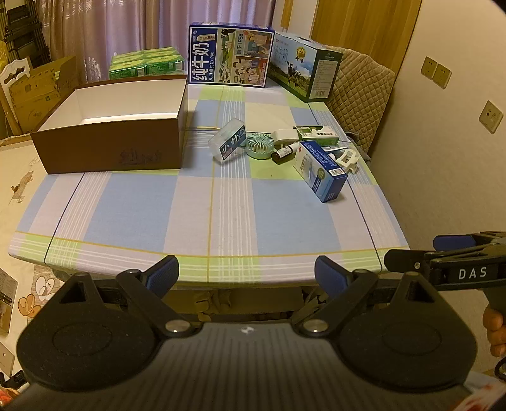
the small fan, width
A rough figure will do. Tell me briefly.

The small fan has a width of 6 centimeters.

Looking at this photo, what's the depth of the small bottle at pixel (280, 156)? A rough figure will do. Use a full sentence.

Relative to the camera, the small bottle at pixel (280, 156) sits at a depth of 50 centimeters.

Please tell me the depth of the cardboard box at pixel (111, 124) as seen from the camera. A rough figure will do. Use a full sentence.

Relative to the camera, the cardboard box at pixel (111, 124) sits at a depth of 36 centimeters.

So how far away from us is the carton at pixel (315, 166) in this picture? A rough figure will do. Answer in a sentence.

The distance between the camera and the carton at pixel (315, 166) comes out to 44 centimeters.

